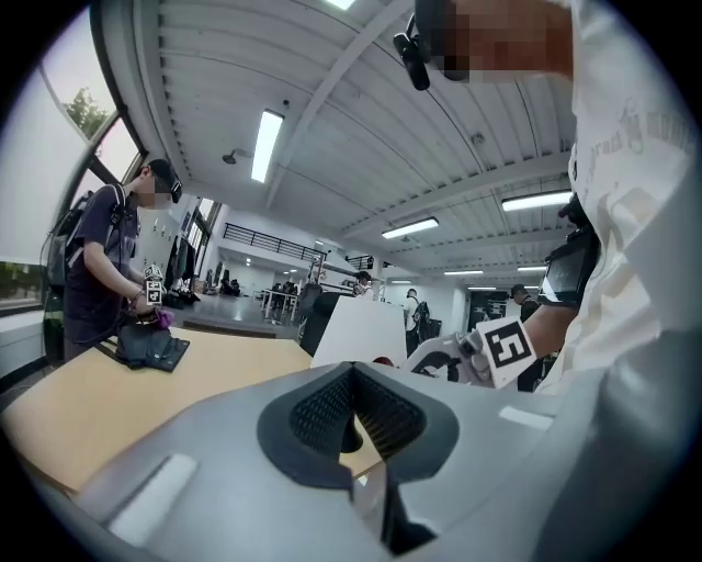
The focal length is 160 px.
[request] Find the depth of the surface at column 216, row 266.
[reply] 4.799 meters
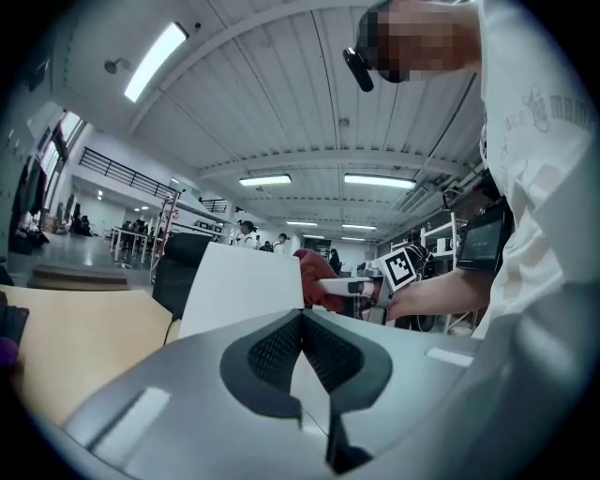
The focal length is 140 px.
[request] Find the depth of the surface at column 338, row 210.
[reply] 4.218 meters
